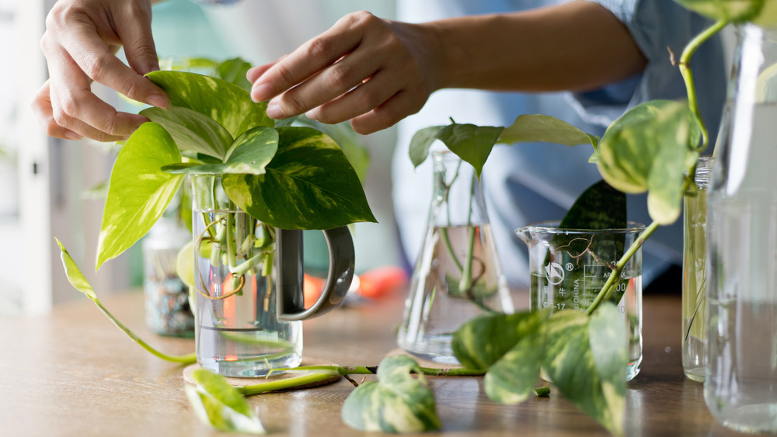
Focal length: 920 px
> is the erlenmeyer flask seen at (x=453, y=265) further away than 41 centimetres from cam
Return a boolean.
true
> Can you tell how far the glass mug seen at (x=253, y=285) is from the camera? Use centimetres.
The glass mug seen at (x=253, y=285) sits about 56.7 centimetres away.
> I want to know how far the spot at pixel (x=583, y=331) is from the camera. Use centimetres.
47.1 centimetres or so.
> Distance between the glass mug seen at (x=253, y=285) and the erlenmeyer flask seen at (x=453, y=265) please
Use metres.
Around 0.151 metres.
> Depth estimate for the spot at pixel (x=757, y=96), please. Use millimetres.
Close to 447 millimetres.
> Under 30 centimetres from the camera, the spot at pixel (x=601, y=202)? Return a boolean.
false
